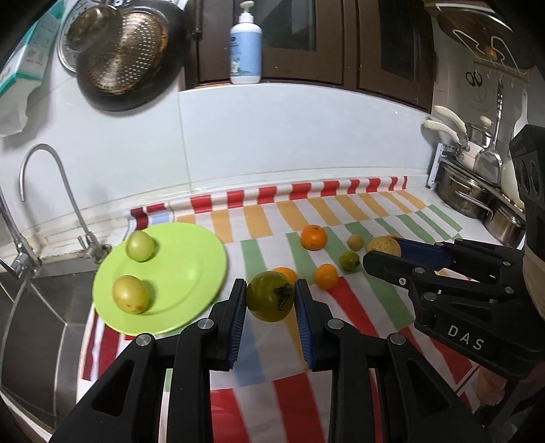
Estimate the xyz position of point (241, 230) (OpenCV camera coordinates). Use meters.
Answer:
(-0.051, -0.003, 0.370)

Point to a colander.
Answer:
(126,58)

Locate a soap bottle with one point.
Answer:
(245, 44)

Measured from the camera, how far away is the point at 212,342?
0.239 ft

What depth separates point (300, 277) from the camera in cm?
28.3

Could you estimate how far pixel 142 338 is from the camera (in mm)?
64

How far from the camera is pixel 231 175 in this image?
0.41 m

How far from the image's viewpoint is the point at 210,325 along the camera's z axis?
7.8 centimetres

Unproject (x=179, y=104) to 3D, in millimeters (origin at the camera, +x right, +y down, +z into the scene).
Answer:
(-162, -227, 300)

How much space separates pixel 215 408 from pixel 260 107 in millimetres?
451

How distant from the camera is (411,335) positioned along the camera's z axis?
19.4 centimetres

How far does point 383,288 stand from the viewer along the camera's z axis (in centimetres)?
25.9

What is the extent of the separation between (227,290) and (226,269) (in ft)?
0.13

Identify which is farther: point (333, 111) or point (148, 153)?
point (333, 111)

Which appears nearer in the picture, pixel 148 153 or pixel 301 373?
pixel 301 373

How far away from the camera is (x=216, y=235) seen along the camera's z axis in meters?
0.36

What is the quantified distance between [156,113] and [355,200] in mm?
462

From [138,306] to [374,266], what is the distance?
25.1cm

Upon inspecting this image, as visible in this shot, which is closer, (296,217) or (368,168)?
(296,217)
